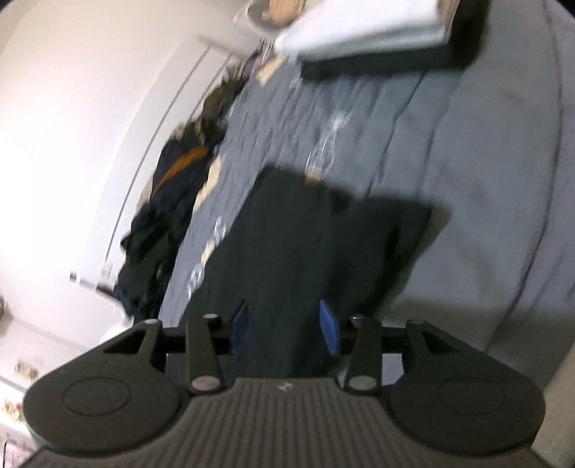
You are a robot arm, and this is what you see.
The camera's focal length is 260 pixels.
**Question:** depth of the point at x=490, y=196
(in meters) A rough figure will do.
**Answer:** 0.14

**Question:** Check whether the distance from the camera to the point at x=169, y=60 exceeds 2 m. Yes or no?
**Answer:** No.

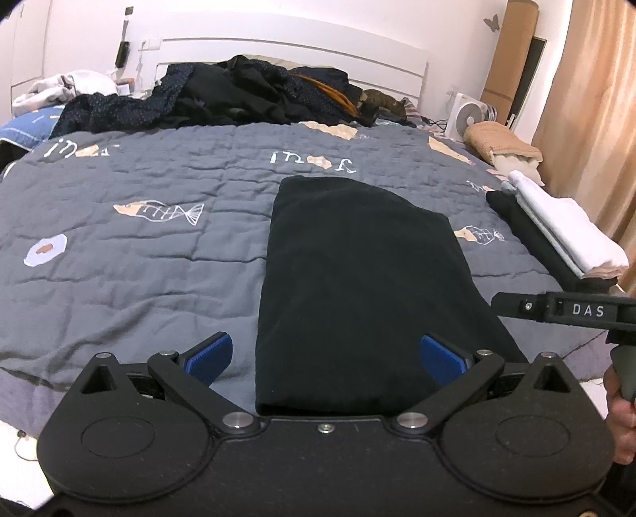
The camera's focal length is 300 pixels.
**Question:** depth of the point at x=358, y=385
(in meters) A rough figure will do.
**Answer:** 0.20

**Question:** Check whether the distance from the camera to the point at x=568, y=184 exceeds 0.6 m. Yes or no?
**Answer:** Yes.

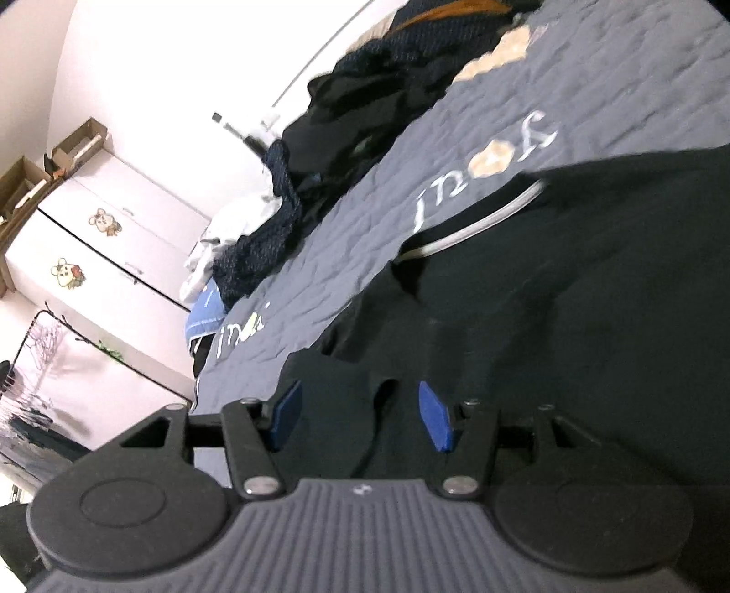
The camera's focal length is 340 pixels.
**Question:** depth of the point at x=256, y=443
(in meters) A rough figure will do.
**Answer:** 0.07

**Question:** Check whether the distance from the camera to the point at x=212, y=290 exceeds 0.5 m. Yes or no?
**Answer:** Yes.

